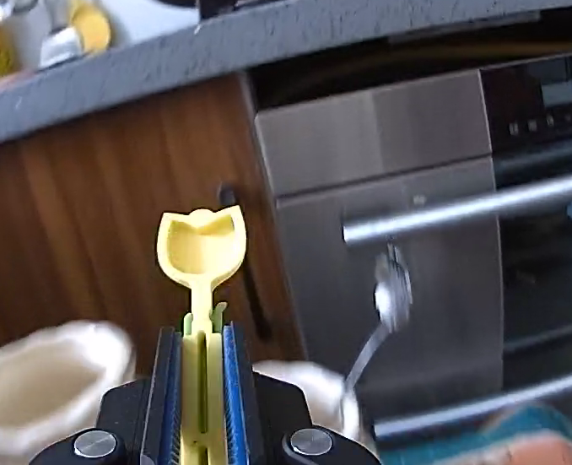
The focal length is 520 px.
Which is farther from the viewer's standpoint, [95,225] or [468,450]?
[95,225]

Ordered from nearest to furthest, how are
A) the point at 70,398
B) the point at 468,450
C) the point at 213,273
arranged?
the point at 213,273 → the point at 70,398 → the point at 468,450

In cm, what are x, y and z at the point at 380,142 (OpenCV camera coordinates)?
(8.2, -7.6, 43.4)

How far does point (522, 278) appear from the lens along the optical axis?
480mm

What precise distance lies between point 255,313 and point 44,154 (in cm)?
24.5

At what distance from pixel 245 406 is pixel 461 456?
0.845 feet

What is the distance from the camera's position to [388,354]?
1.652 ft

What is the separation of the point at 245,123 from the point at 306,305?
6.94 inches

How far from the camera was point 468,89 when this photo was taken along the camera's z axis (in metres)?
0.417

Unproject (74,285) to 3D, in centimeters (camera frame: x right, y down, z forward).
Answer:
(-20.7, 5.4, 48.2)

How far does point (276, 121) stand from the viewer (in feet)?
1.405

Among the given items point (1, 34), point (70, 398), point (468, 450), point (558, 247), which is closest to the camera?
point (70, 398)

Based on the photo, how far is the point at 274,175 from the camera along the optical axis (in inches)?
17.44

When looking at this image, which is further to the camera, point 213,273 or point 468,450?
point 468,450

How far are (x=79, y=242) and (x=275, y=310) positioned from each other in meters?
0.197

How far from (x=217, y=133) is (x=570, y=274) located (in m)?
0.379

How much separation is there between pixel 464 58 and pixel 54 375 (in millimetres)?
418

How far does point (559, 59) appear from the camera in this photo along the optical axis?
407mm

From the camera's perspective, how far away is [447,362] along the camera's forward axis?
19.94 inches

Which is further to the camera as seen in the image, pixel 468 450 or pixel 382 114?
pixel 382 114

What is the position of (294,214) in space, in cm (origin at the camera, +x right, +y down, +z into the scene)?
(0.7, -1.5, 45.4)

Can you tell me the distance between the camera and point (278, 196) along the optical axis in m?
0.453

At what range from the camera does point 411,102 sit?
1.385ft
